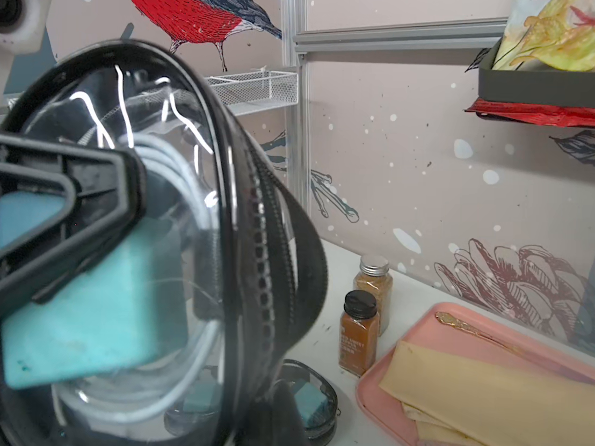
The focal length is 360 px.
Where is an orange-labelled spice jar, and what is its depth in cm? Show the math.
Position in the image: (360, 320)
Endpoints: (357, 374), (361, 290)
Size in the image = sqrt((361 - 357)**2 + (374 - 290)**2) = 84 px
Physical size ~ 11.1 cm
Distance from the camera = focal length * physical size / size in the image = 360 * 11.1 / 84 = 47.6 cm
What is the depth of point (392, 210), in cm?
74.3
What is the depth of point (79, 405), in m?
0.09
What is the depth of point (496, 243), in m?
0.62
